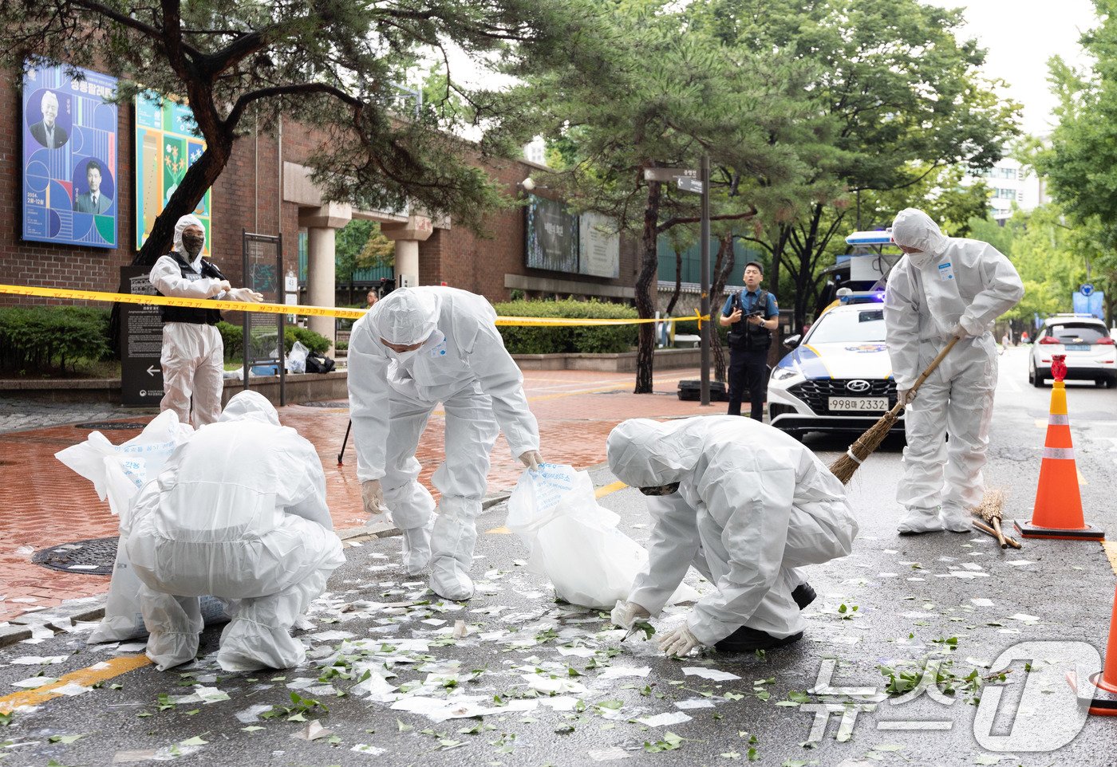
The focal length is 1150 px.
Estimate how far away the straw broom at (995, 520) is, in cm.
721.1
